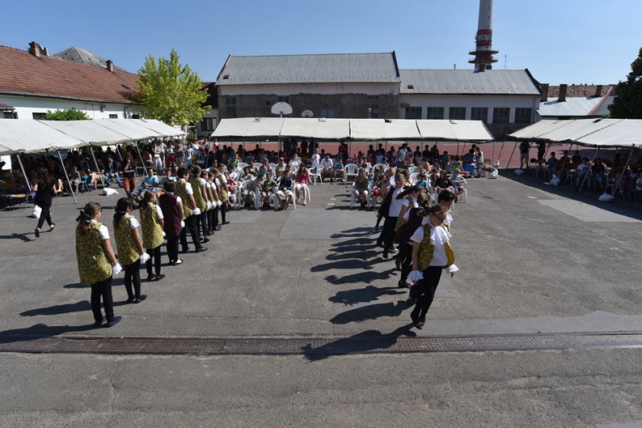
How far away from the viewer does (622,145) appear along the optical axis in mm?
14375

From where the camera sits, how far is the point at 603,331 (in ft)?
18.5

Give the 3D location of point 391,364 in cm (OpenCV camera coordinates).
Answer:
(80, 170, 490)

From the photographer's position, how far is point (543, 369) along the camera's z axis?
15.8 ft

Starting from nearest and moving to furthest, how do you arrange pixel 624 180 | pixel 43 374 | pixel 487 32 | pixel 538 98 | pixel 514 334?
pixel 43 374 → pixel 514 334 → pixel 624 180 → pixel 538 98 → pixel 487 32

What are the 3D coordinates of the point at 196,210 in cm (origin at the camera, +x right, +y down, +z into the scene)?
(-240, -7, 832)

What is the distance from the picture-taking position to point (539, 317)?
6.06 metres

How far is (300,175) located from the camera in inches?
575

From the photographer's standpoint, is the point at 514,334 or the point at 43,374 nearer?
the point at 43,374

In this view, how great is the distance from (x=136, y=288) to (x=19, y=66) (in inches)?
1086

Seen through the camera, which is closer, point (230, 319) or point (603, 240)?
point (230, 319)

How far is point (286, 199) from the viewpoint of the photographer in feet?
43.0

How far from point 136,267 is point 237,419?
3104 mm

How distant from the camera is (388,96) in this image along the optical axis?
41.7 meters

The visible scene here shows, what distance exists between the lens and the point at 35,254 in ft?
28.9

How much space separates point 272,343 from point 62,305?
343cm

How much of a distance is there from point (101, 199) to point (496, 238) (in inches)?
505

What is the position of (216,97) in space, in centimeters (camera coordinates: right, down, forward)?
(-1170, -1303, 4819)

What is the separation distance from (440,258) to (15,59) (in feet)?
104

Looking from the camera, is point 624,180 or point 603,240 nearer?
point 603,240

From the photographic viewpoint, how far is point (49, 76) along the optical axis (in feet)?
92.9

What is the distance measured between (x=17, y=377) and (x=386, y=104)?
4030 centimetres

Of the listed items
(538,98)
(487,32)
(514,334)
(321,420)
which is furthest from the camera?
(487,32)
